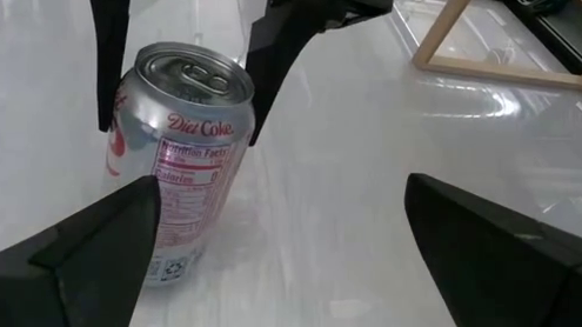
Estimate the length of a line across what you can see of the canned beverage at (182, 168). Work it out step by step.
Actual size ≈ 5.9 cm
Edges: (109, 139), (228, 187)
Size in pixels = √((228 − 109)² + (187 − 139)²) = 128 px
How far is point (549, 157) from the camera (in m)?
0.382
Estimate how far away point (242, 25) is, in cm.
43.9
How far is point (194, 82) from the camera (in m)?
0.167
